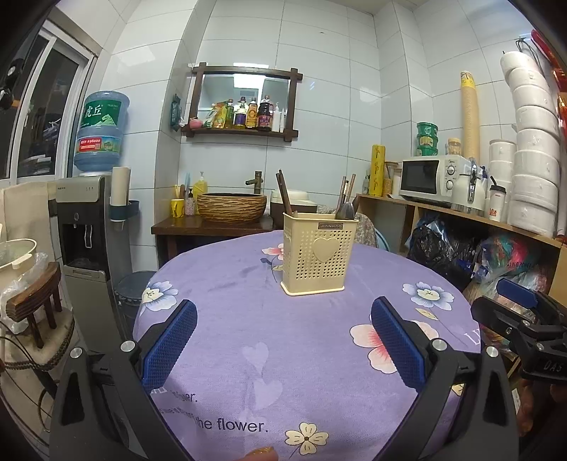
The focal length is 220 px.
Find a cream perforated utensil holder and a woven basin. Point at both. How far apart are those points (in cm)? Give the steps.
Cream perforated utensil holder: at (318, 242), depth ≈ 40.3 cm
Woven basin: at (221, 207), depth ≈ 100.1 cm
Gap in the image plane ≈ 39.3 cm
Depth gap = 100.1 - 40.3 = 59.8 cm
Total distance = √(gap in the image plane² + depth gap²) = √(39.3² + 59.8²) = 71.6 cm
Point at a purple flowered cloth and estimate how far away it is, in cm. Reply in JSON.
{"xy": [300, 375], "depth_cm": 22.5}
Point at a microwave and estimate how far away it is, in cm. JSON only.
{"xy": [428, 178], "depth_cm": 95.6}
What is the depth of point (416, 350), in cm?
6.3
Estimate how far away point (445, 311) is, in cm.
35.1
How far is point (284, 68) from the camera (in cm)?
123.9
